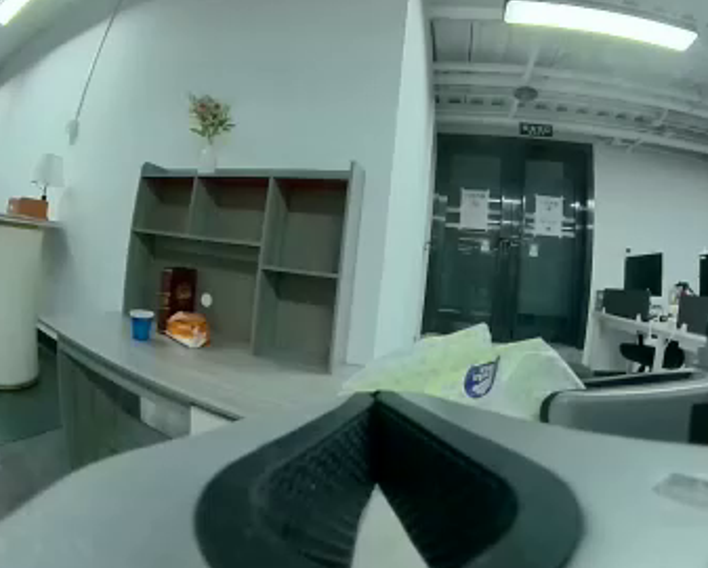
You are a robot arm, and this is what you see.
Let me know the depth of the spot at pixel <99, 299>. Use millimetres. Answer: Depth: 1319 millimetres.
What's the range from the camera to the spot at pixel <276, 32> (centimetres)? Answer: Looks like 104.1 centimetres.
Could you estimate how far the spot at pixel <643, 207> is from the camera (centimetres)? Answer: Looks like 281.3 centimetres.
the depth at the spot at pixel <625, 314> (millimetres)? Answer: It's roughly 2379 millimetres from the lens.
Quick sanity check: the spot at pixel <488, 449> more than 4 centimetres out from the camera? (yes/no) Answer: Yes
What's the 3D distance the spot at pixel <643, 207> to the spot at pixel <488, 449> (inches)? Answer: Estimated: 173.3 inches.
